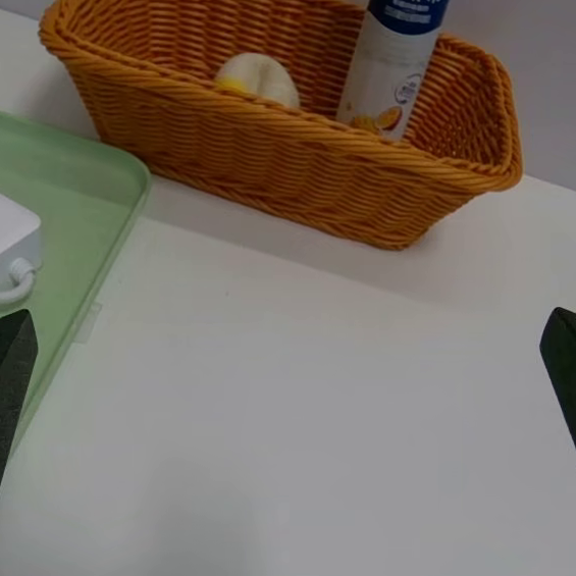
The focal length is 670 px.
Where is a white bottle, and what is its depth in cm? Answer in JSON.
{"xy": [380, 50], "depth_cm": 41.9}
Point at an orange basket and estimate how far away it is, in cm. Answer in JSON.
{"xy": [145, 40], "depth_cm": 50.5}
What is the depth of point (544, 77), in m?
0.51
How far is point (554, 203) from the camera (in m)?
0.55
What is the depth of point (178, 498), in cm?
29.7
